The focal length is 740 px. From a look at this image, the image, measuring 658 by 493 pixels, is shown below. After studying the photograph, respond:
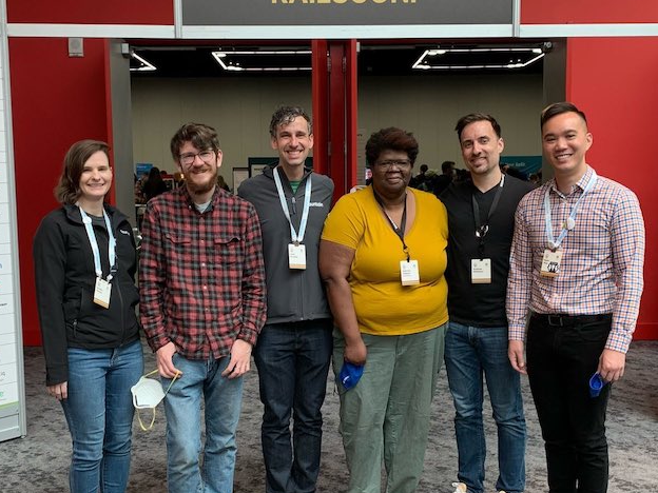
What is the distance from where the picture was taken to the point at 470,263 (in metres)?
2.75

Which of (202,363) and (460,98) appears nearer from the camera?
(202,363)

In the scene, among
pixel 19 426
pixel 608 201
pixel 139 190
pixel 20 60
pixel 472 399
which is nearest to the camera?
pixel 608 201

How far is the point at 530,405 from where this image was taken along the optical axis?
440 centimetres

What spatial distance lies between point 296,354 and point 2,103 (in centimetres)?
229

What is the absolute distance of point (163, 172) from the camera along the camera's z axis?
13.1 m

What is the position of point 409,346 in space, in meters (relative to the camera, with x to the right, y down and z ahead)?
(0.30, 0.37, 2.72)

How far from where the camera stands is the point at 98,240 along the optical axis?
243 centimetres

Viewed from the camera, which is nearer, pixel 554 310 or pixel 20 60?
pixel 554 310

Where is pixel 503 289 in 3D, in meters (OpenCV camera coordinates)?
(0.65, 0.16, 2.75)

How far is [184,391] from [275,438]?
42 centimetres

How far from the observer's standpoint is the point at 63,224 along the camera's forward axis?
2365mm

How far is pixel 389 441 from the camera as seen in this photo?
282 cm

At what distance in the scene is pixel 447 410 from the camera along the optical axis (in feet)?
14.3

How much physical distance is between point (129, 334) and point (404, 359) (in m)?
1.00

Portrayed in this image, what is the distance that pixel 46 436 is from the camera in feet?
13.0

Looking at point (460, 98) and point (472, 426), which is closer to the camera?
point (472, 426)

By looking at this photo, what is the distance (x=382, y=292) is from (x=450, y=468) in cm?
128

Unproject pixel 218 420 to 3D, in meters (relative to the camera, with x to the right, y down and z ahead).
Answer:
(-0.39, 0.63, 2.62)

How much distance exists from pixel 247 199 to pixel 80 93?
3.74 meters

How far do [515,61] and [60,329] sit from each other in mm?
11917

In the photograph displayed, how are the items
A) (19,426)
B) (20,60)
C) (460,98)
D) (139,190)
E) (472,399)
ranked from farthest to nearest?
(460,98) → (139,190) → (20,60) → (19,426) → (472,399)

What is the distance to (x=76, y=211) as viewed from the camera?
241cm
